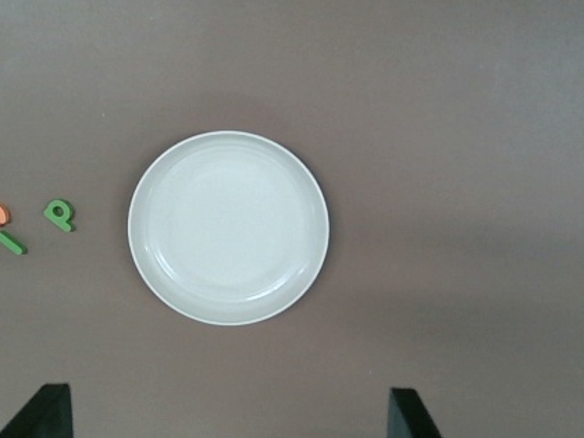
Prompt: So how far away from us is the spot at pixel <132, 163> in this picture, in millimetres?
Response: 535 millimetres

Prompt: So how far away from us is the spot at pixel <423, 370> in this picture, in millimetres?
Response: 595 millimetres

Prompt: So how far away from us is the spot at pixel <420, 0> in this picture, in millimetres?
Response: 510 millimetres

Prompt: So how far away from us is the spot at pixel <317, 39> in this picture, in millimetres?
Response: 514 millimetres

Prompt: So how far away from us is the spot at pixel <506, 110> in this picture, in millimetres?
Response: 535 millimetres

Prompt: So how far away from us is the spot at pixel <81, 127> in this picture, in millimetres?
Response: 525 millimetres

